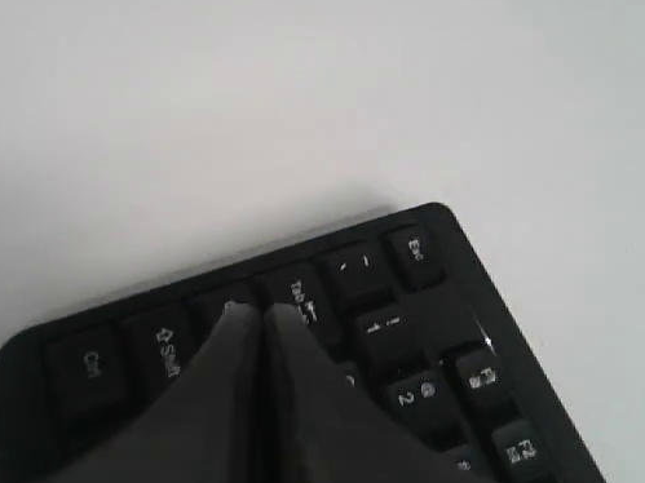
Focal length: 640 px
- left or right of the gripper, the keyboard at [409, 363]? Reply in plain English.
- To grasp the keyboard at [409, 363], the jaws have to slide right.
- Suppose you drive the end effector forward by 90 millimetres. Would you still come up short of the keyboard at [409, 363]? Answer yes or no.
- no
